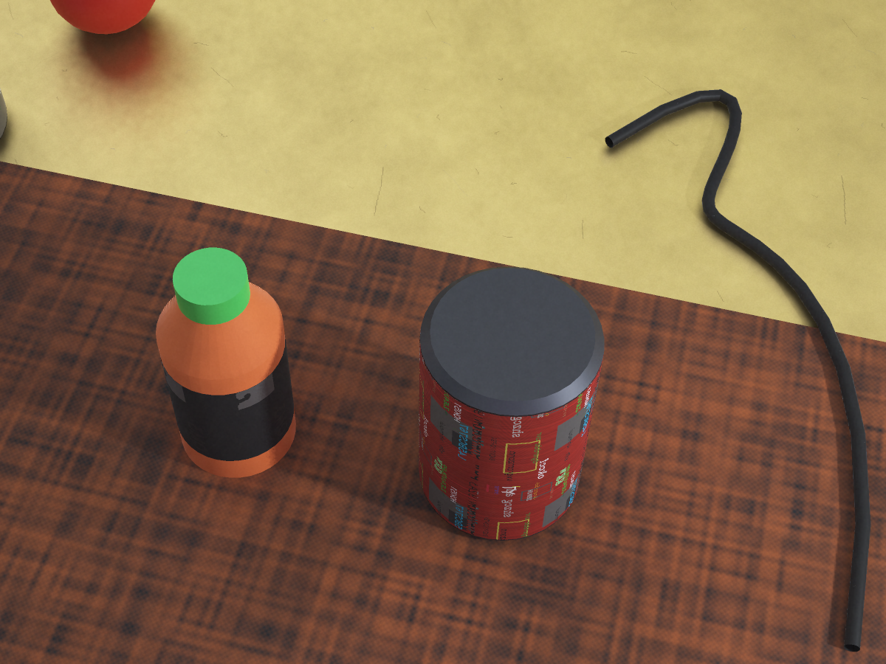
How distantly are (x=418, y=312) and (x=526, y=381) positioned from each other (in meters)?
0.166

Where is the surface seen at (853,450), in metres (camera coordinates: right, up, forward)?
(0.191, -0.055, 0.645)

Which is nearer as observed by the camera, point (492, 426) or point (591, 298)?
point (492, 426)

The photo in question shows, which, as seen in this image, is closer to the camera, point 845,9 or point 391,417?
point 391,417

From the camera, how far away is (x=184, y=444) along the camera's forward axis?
63.8cm

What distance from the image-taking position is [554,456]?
0.566 metres

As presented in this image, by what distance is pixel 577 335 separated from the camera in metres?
0.551

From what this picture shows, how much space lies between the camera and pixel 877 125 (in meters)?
0.780

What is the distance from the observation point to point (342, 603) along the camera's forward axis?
0.600 metres

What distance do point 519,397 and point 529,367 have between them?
1.5 cm

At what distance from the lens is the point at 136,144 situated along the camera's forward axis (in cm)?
76.1

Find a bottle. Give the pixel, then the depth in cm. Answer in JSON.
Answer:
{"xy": [226, 366], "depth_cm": 57.0}

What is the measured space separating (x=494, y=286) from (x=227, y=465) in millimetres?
156

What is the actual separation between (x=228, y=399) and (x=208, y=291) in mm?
54

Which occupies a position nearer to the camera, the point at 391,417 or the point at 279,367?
the point at 279,367

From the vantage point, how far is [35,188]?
0.739 metres

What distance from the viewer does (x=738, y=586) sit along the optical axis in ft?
1.995

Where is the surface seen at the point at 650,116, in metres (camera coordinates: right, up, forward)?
(0.115, 0.120, 0.771)
